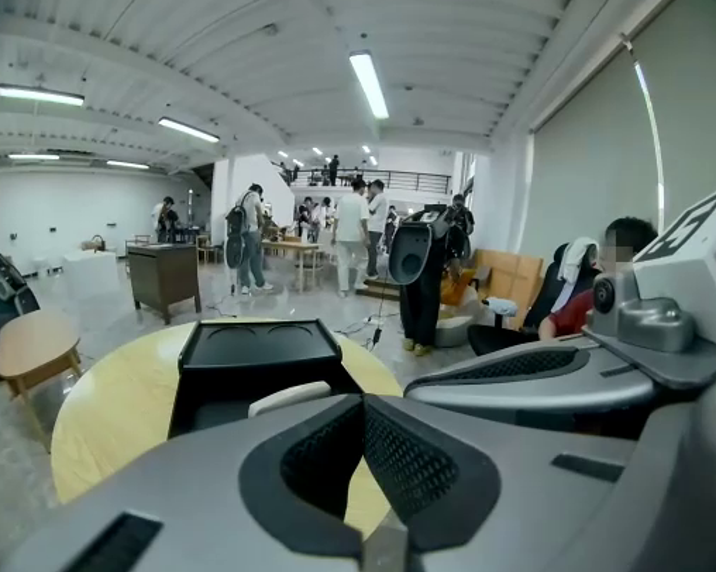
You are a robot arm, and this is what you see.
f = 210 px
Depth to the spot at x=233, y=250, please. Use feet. ~9.3 ft
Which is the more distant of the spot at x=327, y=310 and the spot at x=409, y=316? the spot at x=327, y=310
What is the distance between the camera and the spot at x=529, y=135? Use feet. ~6.9 ft
